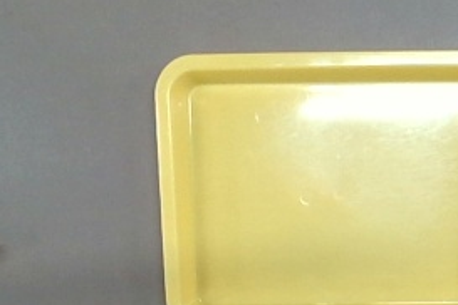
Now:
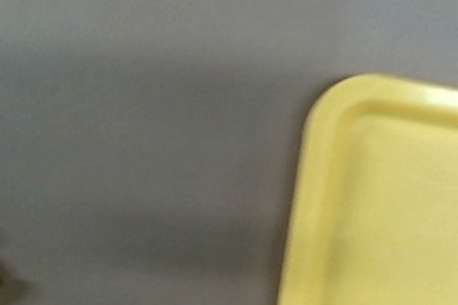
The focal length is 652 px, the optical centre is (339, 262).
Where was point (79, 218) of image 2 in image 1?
[26, 193]
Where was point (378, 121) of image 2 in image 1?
[204, 88]
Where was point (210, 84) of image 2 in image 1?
[95, 87]
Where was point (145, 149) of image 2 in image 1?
[61, 137]
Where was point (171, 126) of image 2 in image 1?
[76, 118]
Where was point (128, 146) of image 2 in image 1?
[50, 137]
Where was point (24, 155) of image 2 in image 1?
out of view
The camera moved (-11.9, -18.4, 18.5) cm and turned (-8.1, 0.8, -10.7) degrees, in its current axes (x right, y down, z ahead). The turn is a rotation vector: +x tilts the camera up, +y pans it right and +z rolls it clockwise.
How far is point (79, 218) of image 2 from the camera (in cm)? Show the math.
Match in image 1: (26, 193)
Lens distortion: small
Corrected for the turn = (26, 193) rotated by (8.1, -0.8, 10.7) degrees = (32, 37)
Shift in y = 37 - 218 = -181 px
Pixels from centre = 37 - 262 = -225 px
Depth = (focal length * move down - pixels from centre * move ahead) / shift = (652 * (-18.4) - (-225) * 18.5) / (-181) = (-11996.8 - (-4162.5)) / (-181) = -7834.3 / (-181) = 43.3 cm
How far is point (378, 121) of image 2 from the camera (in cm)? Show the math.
Match in image 1: (204, 88)
Lens distortion: small
Corrected for the turn = (204, 88) rotated by (8.1, -0.8, 10.7) degrees = (233, -40)
Shift in y = -40 - 121 = -161 px
Pixels from centre = -40 - 262 = -302 px
Depth = (focal length * move down - pixels from centre * move ahead) / shift = (652 * (-18.4) - (-302) * 18.5) / (-161) = (-11996.8 - (-5587)) / (-161) = -6409.8 / (-161) = 39.8 cm
